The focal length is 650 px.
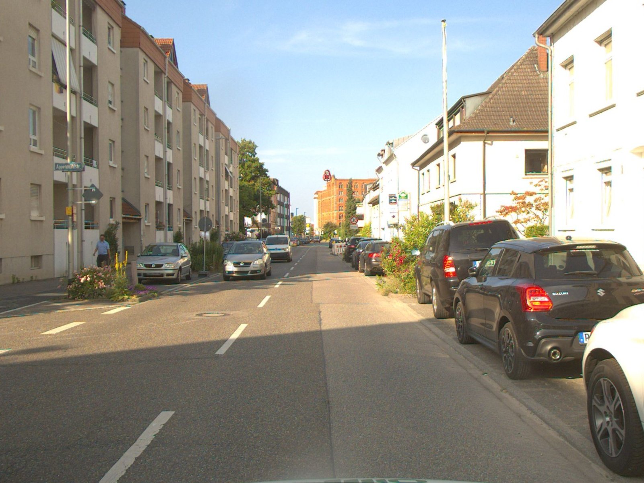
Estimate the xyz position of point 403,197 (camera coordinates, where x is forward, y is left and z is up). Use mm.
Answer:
(54286, -6830, 3538)

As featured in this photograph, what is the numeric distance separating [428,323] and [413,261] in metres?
6.32

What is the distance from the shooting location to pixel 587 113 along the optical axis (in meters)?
18.1

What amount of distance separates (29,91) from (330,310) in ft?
52.2

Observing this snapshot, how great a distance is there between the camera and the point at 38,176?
24449mm

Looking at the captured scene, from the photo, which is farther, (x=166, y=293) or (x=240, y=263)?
(x=240, y=263)

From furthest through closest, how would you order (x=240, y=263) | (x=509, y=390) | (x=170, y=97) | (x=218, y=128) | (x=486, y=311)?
1. (x=218, y=128)
2. (x=170, y=97)
3. (x=240, y=263)
4. (x=486, y=311)
5. (x=509, y=390)

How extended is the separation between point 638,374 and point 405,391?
9.77 feet

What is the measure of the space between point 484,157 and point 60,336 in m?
28.3

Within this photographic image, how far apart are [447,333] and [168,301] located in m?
8.46

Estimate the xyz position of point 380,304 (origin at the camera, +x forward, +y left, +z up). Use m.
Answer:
(15.12, -1.36, -1.41)

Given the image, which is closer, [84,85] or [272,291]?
[272,291]

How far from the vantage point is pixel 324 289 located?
63.6 ft

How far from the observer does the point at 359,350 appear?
8918 millimetres

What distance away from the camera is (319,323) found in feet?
38.3

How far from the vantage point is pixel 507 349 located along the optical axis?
7290 millimetres

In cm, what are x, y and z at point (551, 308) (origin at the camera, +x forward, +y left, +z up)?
(667, -238, -66)

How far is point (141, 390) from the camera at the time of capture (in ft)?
21.7

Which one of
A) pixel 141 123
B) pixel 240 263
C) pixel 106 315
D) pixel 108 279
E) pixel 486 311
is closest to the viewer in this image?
pixel 486 311

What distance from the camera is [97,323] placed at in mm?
11967

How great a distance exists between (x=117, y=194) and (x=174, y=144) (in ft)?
47.2

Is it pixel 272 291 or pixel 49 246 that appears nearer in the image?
pixel 272 291

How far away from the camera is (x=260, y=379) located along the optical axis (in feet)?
23.1
